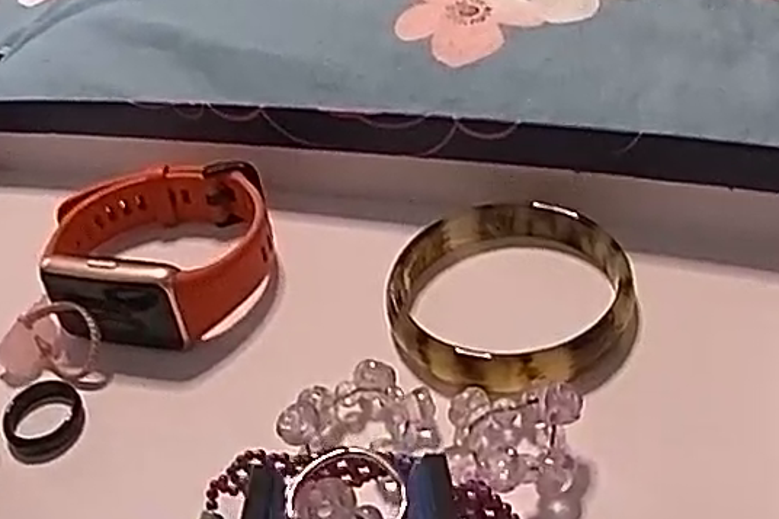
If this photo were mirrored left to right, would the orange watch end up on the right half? yes
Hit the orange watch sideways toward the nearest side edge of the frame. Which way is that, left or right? left
